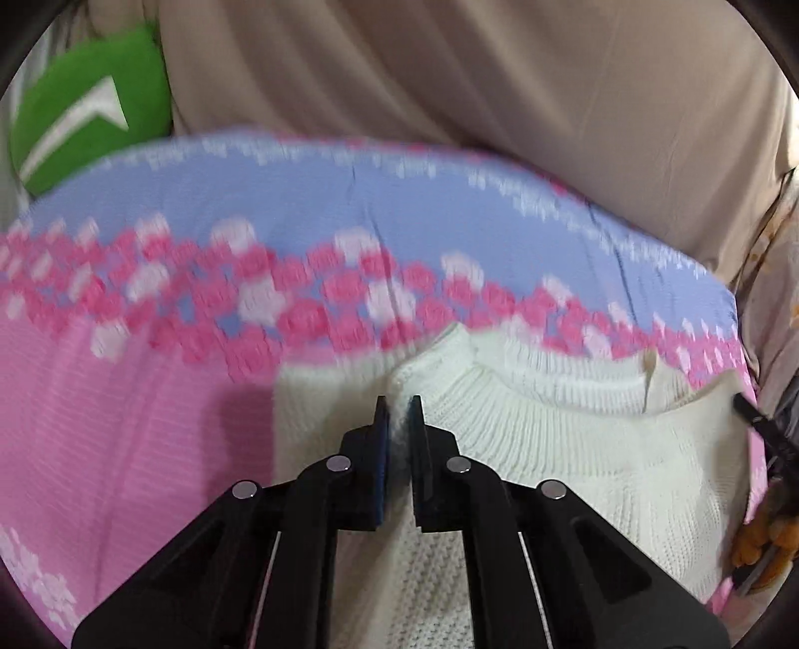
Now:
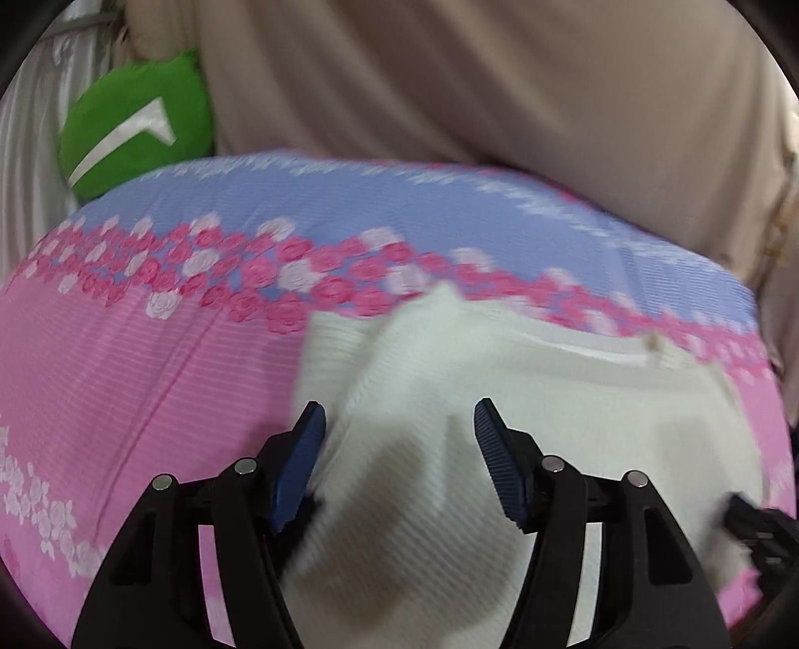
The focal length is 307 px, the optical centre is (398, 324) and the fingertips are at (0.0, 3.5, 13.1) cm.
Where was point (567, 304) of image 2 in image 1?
[562, 322]
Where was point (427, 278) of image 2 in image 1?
[410, 298]
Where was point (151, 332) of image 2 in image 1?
[99, 378]
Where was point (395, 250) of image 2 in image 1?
[371, 260]
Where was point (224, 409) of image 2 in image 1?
[194, 486]
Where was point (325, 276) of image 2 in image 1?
[291, 299]
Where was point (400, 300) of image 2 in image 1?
[381, 331]
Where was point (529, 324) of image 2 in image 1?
[529, 356]
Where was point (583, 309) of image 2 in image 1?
[578, 328]
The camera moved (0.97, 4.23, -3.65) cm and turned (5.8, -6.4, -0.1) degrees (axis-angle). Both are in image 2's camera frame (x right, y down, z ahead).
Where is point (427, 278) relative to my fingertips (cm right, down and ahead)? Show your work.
Match in image 1: (410, 298)
Lens distortion: small
With the camera's turn undone = (410, 298) rotated by (-5.8, 6.4, 0.1) degrees = (445, 329)
Parallax in y = 329 - 278 = 51 px
Pixels from centre = 329 - 324 = 5 px
Depth = (focal length · move down - pixels from centre · move ahead) / parallax = (307 · 4.23 - 5 · (-3.65)) / 51 = (1298.61 - (-18.25)) / 51 = 1316.86 / 51 = 25.8 cm
Right of the camera = (x - centre x) · depth / focal length = (427 - 398) · 25.8 / 307 = 2.4 cm
Down from the camera = (y - centre y) · depth / focal length = (278 - 324) · 25.8 / 307 = -3.9 cm
Offset = (right, down, depth) - fingertips = (2.4, -3.9, 25.8) - (0.0, 3.5, 13.1) = (2.4, -7.4, 12.7) cm
Between the fingers? no
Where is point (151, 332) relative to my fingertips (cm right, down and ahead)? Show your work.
Match in image 1: (99, 378)
Lens distortion: too large to triangulate
Depth ≈ 18.1 cm
Right of the camera ≈ -19.2 cm
Down from the camera ≈ 0.6 cm
Offset = (right, down, depth) - fingertips = (-19.2, 0.6, 18.1) - (0.0, 3.5, 13.1) = (-19.2, -2.9, 5.0) cm
Between the fingers? no
